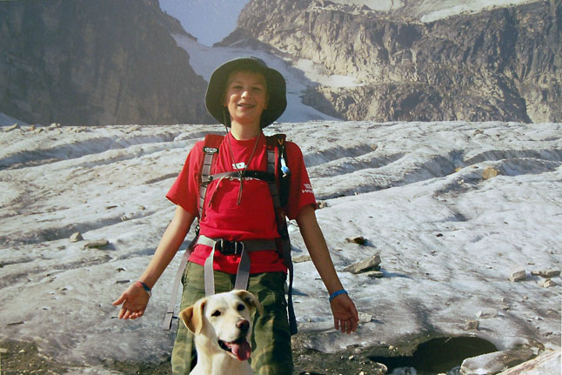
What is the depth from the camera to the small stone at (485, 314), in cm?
580.5
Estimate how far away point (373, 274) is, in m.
7.264
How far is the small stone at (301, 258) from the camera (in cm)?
776.2
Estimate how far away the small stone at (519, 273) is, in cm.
744.9
